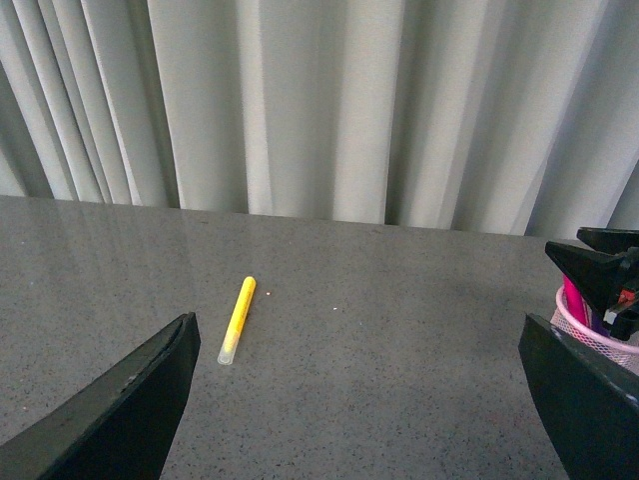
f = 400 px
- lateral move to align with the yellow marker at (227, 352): 104 mm left.
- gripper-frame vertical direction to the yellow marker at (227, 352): Down.
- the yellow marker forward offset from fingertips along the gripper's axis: 224 mm.
